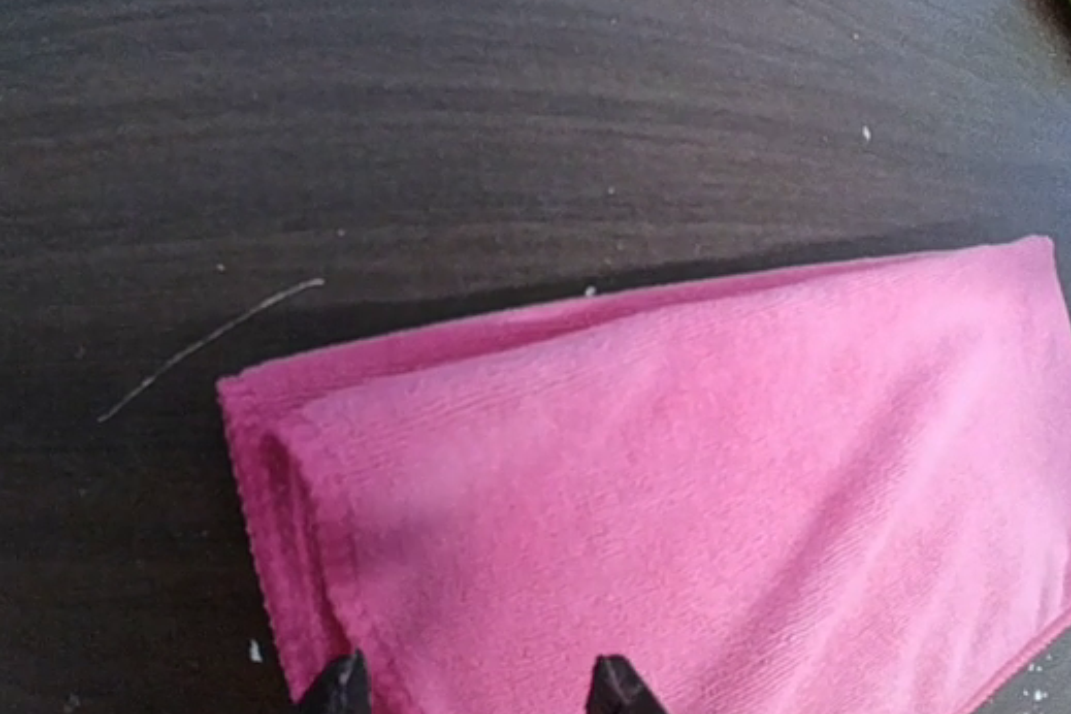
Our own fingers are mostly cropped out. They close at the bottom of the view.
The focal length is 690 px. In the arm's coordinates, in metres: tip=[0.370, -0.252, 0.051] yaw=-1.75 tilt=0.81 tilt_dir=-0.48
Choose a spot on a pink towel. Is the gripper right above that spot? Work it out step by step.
Pink towel: pixel (809, 492)
Going straight down, the gripper lands at: (439, 666)
Offset right in the picture ≈ 0.090 m
Offset up in the picture ≈ 0.032 m
Picture right, in the arm's axes = (cos(yaw), sin(yaw)) = (cos(-1.75), sin(-1.75)) = (-0.178, -0.984)
Picture up, in the arm's axes = (-sin(yaw), cos(yaw)) = (0.984, -0.178)
Move = offset right * picture right + offset up * picture up = 0.090 * (-0.178, -0.984) + 0.032 * (0.984, -0.178) = (0.015, -0.094) m
New position = tip + move = (0.370, -0.252) + (0.015, -0.094) = (0.385, -0.346) m
Distance to move = sqrt(0.015^2 + (-0.094)^2) = 0.095 m
Lined up (within 0.02 m)? 0.095 >= 0.02, so no
